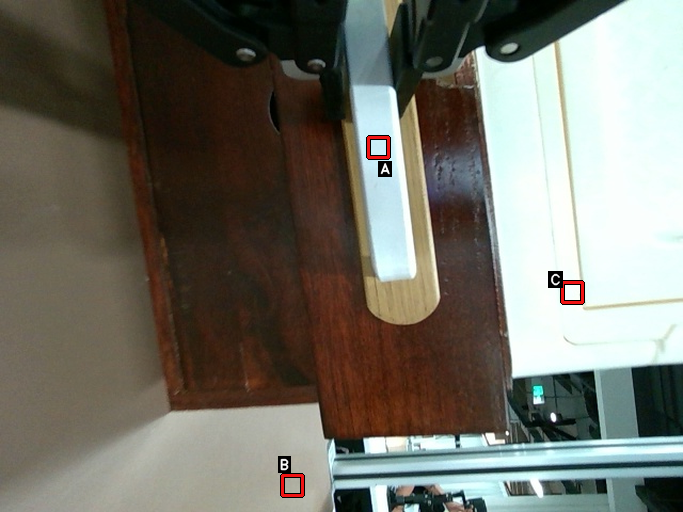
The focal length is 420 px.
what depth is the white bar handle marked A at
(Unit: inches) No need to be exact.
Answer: 6in
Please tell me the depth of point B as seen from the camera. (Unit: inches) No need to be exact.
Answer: 19in
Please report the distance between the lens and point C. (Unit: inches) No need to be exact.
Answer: 9in
